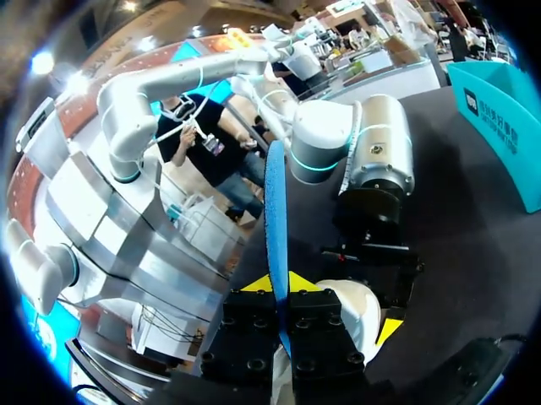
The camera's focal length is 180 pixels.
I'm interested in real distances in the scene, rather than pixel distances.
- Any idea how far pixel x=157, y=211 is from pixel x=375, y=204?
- 65.3 cm
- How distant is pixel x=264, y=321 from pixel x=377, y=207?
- 12.2 cm
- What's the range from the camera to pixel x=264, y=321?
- 7.0 cm
